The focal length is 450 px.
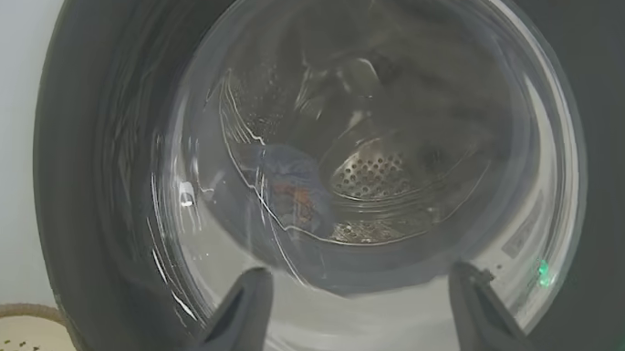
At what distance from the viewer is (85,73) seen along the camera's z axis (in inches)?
13.19

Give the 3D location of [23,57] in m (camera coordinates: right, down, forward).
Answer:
(-0.219, -0.089, 0.368)

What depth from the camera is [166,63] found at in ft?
1.12

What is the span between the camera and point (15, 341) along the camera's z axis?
43.4cm

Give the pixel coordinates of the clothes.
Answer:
(286, 187)

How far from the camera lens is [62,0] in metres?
0.35

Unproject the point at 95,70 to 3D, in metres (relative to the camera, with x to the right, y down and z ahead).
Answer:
(-0.150, -0.073, 0.334)

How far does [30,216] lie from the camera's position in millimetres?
430

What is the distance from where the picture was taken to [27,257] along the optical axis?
45.2cm

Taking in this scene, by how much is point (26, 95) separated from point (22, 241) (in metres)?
0.15

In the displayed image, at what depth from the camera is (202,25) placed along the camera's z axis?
13.21 inches

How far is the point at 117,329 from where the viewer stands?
0.33 meters
